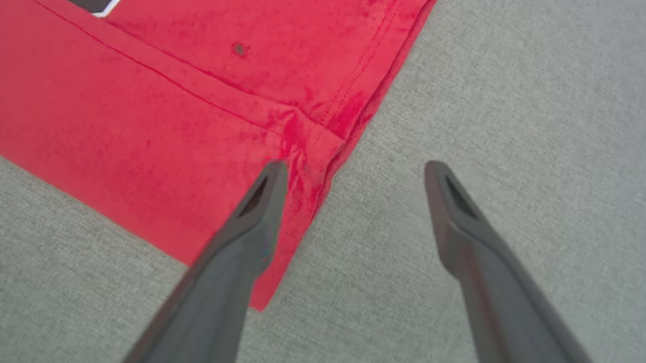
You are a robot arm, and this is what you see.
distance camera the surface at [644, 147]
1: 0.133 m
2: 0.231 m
2
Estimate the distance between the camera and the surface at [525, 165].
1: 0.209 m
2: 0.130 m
1
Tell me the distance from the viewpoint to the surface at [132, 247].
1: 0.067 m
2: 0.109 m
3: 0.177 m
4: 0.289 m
3
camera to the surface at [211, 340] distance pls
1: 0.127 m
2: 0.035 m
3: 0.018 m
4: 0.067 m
4
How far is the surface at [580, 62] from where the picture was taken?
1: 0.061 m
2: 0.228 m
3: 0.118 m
2
